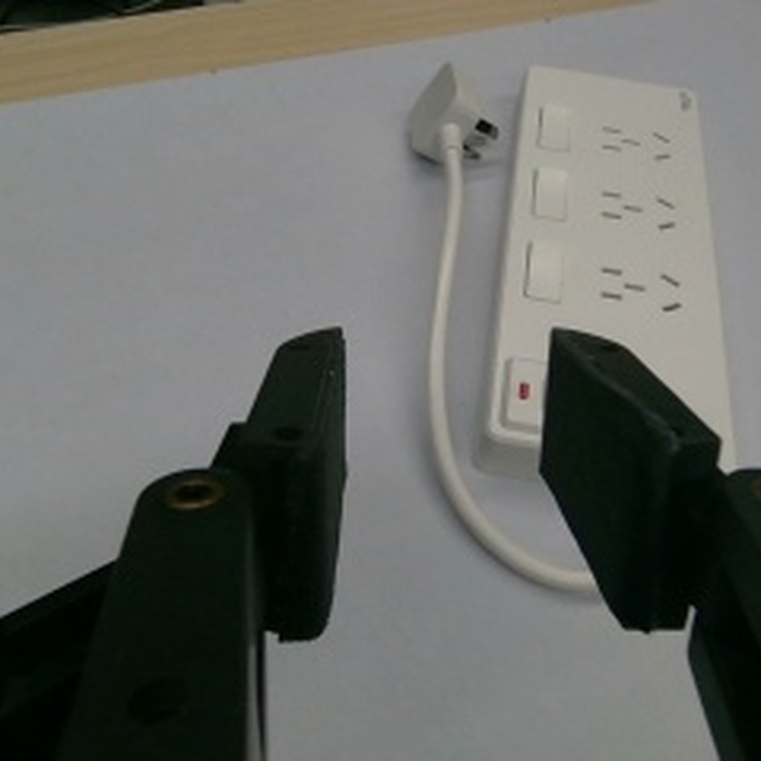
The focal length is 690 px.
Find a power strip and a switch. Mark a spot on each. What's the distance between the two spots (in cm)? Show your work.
Power strip: at (607, 245), depth ≈ 27.9 cm
Switch: at (540, 252), depth ≈ 27.4 cm
Offset across the image ≈ 2.8 cm
Depth offset = 27.9 - 27.4 = 0.5 cm
Straight-line distance = sqrt(offset across the image^2 + depth offset^2) = sqrt(2.8^2 + 0.5^2) = 2.8 cm
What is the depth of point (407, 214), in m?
0.316
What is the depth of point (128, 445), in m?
0.247
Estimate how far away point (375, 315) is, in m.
0.285
